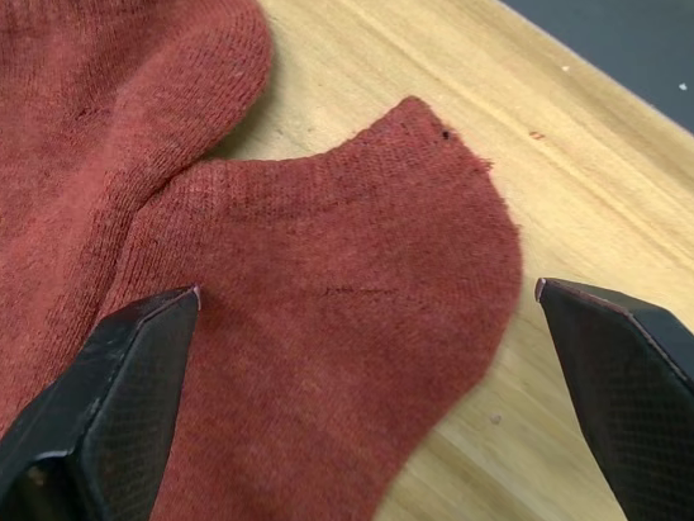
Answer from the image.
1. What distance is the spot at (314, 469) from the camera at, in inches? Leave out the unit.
4.2
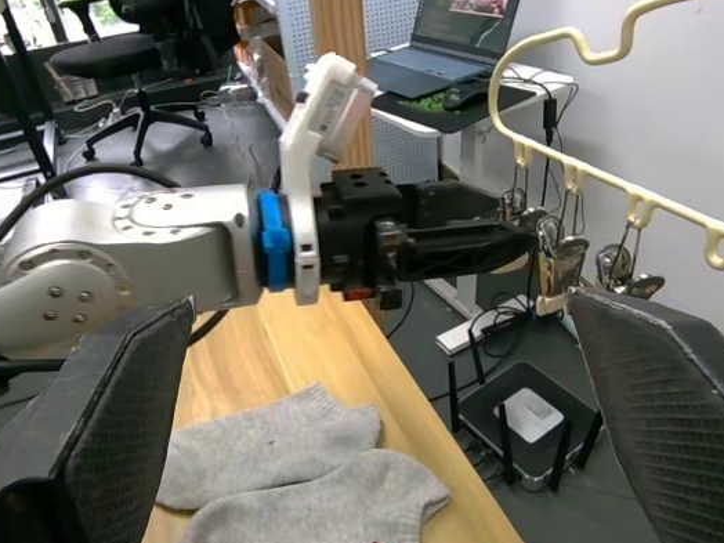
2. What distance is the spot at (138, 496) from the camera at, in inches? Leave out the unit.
3.0
